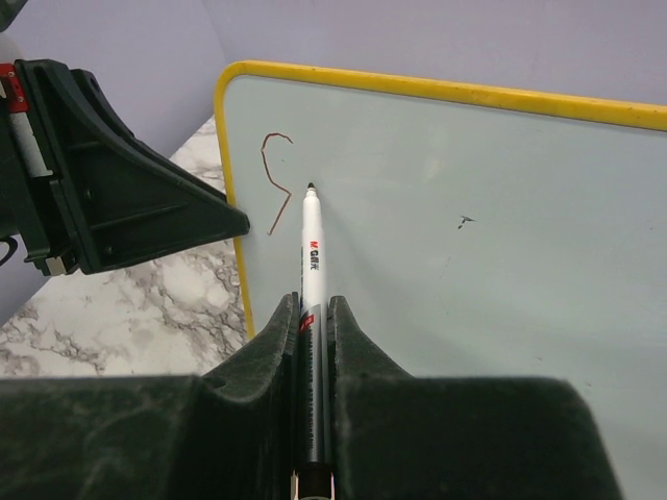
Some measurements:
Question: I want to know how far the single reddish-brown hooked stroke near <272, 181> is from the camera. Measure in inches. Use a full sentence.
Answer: From the lens, the single reddish-brown hooked stroke near <272, 181> is about 8in away.

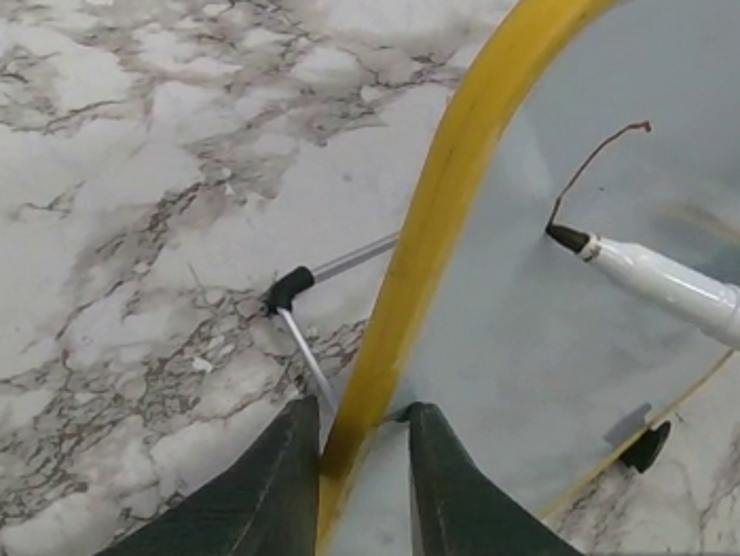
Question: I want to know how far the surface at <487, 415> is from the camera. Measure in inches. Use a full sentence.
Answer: From the lens, the surface at <487, 415> is about 7in away.

